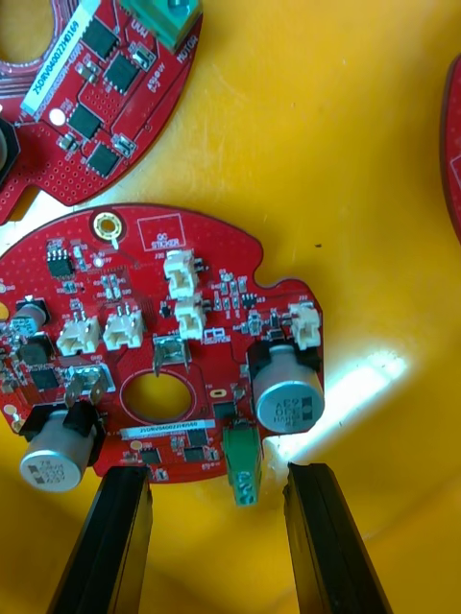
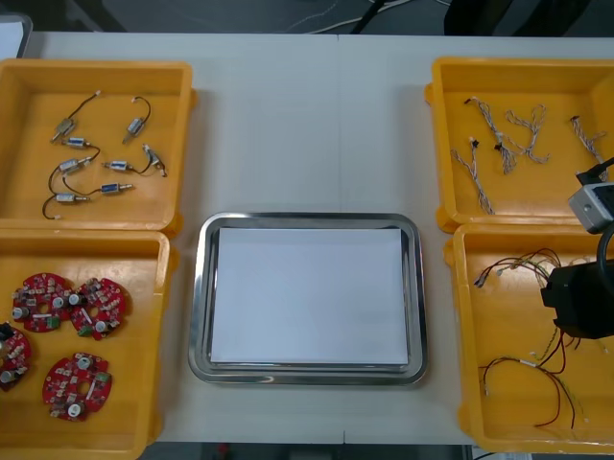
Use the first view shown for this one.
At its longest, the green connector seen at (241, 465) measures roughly 0.023 m.
